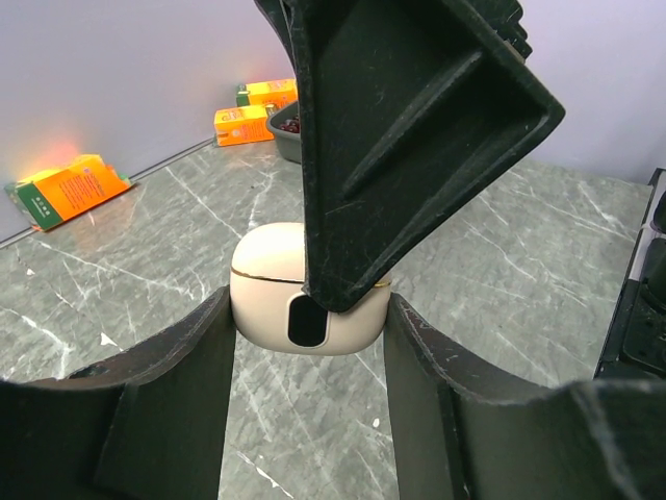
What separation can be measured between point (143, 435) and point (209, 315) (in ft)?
0.159

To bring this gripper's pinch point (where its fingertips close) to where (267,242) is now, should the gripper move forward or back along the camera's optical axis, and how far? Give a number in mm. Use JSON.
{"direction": "back", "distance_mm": 24}

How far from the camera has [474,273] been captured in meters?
0.462

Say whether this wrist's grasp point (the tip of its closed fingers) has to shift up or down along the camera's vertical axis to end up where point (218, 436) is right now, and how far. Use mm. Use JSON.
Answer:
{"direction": "down", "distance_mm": 35}

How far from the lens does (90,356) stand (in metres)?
0.414

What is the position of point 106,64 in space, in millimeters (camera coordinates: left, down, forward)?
(356, -298, 637)

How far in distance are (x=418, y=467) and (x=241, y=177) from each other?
63.8 cm

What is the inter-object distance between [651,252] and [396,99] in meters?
0.491

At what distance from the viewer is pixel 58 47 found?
58.1cm

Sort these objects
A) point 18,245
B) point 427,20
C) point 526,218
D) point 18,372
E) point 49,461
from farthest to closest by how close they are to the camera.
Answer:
point 18,245 → point 526,218 → point 18,372 → point 427,20 → point 49,461

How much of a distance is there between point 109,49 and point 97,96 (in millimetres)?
75

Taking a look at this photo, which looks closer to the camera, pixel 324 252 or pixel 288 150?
pixel 324 252

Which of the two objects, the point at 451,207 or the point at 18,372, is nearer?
the point at 451,207

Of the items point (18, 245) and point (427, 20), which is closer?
point (427, 20)

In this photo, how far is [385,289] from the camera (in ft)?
0.432

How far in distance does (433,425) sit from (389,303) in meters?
0.060

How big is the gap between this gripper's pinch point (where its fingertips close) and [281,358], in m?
0.263

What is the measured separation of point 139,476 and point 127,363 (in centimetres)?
2.2

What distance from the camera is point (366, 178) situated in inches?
4.25

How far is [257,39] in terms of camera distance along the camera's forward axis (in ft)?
2.701

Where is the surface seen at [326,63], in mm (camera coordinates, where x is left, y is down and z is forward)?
(1, -46, 99)

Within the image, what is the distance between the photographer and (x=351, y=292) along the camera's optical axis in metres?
0.120

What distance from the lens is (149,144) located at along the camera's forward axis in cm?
74.5

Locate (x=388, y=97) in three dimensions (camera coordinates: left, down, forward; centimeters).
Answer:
(-1.4, -3.9, 10.2)

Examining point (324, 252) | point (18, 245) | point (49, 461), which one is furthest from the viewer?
point (18, 245)

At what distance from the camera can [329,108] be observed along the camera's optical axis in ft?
0.337

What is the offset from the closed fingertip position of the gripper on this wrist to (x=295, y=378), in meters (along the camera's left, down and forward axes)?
(0.028, 0.098, 0.226)
